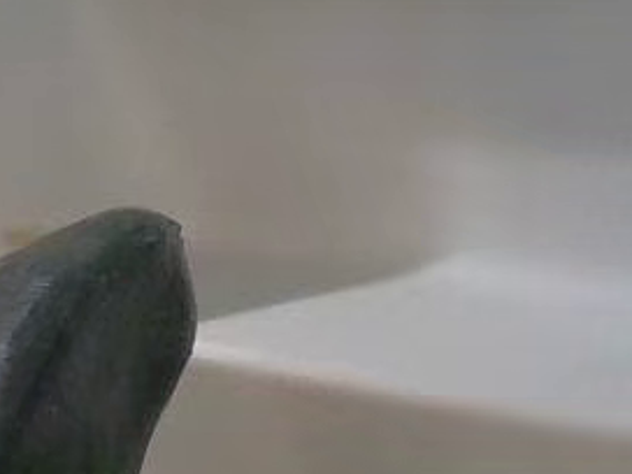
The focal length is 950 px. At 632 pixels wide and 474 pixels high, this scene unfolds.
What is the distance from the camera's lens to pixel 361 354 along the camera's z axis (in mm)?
424

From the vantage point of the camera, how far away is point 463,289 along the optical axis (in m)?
0.44

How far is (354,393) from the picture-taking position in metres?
0.43

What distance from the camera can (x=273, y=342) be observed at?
1.447ft

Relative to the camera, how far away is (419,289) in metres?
0.44

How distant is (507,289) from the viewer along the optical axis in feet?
1.40

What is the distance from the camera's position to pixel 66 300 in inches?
3.01

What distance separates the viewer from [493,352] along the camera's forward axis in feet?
1.33

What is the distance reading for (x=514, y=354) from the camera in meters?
0.40
